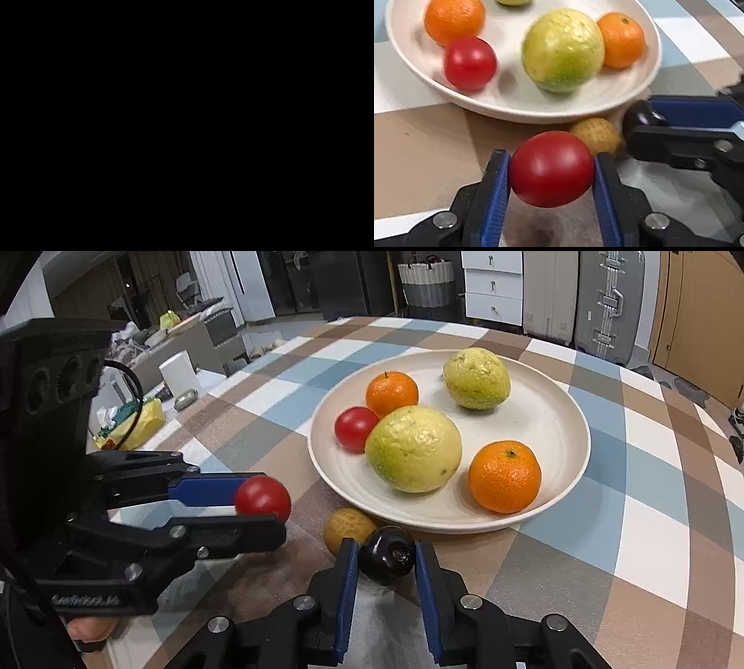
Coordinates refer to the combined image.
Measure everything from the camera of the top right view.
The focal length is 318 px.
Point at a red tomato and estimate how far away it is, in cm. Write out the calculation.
Position in the image: (552, 175)
Edges: (508, 169), (593, 169)
Apparent size = 593 − 508 = 85 px
Physical size ≈ 3.1 cm
Depth = focal length × physical size / apparent size = 318 × 3.1 / 85 = 11.6 cm
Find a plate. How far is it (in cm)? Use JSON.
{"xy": [404, 12], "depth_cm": 20.6}
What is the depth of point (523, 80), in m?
0.203
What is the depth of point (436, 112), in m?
0.174
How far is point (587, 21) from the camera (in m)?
0.181
